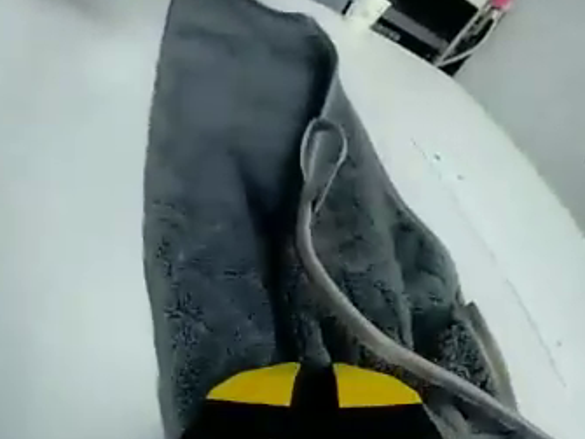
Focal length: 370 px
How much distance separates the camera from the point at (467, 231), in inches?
The depth of the point at (467, 231) is 11.6in.

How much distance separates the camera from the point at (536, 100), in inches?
The depth of the point at (536, 100) is 80.7in.

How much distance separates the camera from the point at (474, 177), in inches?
The depth of the point at (474, 177) is 16.0in.

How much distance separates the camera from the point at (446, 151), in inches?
The depth of the point at (446, 151) is 16.2in.

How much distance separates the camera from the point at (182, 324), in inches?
The depth of the point at (182, 324) is 4.8in.

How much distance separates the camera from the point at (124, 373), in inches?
The depth of the point at (124, 373) is 4.0in.

